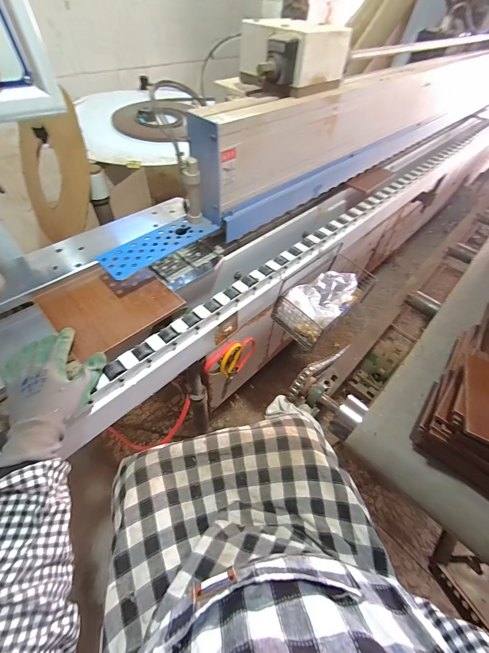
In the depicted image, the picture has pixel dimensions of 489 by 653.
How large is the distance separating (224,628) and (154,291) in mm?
451

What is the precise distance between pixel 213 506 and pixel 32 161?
4.332 ft

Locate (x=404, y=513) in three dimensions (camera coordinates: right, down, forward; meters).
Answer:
(0.658, 0.771, 1.148)

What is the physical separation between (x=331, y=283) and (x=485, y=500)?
0.565 m

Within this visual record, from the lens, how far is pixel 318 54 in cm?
52.1

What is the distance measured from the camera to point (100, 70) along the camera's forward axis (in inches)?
67.65

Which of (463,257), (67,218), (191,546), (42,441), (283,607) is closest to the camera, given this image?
(283,607)

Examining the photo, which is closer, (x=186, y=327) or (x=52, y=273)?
(x=186, y=327)

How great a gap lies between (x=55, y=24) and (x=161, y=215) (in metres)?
1.783

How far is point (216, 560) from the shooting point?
41.8 centimetres

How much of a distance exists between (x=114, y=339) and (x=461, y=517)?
74.1cm

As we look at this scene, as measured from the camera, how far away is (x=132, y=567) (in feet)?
1.398

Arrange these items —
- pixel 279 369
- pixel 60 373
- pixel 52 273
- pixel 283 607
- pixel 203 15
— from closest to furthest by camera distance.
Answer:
pixel 283 607
pixel 60 373
pixel 52 273
pixel 279 369
pixel 203 15

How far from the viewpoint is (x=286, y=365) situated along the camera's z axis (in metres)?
1.547

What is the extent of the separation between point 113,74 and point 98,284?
204.7 cm

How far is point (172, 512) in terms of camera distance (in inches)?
19.03

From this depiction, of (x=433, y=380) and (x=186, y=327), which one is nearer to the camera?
(x=186, y=327)

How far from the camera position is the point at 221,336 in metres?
0.577

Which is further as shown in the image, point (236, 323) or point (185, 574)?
point (236, 323)

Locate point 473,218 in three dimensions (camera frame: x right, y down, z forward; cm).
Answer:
(122.9, -57.8, 149.9)

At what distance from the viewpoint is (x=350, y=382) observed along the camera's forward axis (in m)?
1.305

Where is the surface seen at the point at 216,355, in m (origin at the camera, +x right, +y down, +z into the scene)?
(-0.060, 0.063, 0.601)

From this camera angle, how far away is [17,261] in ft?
2.034
